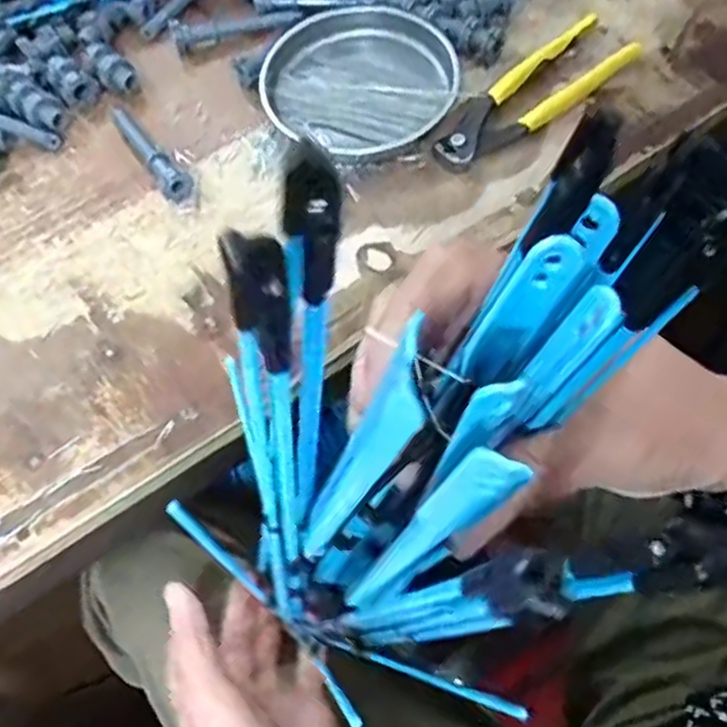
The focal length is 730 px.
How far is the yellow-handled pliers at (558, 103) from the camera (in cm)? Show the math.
Opposite edges: (453, 168), (631, 42)
True size across the view ~ 14.7 cm
Apparent size = sqrt((631 - 453)**2 + (168 - 42)**2) = 218 px
Distance from the camera = focal length * true size / apparent size = 730 * 14.7 / 218 = 49.2 cm
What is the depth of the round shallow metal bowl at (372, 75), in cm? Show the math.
Opposite edges: (258, 84), (459, 84)
True size across the view ~ 13.9 cm
Apparent size = 459 - 258 = 201 px
Distance from the camera = focal length * true size / apparent size = 730 * 13.9 / 201 = 50.5 cm
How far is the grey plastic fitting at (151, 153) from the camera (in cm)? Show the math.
Opposite edges: (112, 115), (193, 197)
True size across the view ~ 7.6 cm
Apparent size = sqrt((193 - 112)**2 + (197 - 115)**2) = 115 px
Distance from the camera = focal length * true size / apparent size = 730 * 7.6 / 115 = 48.2 cm
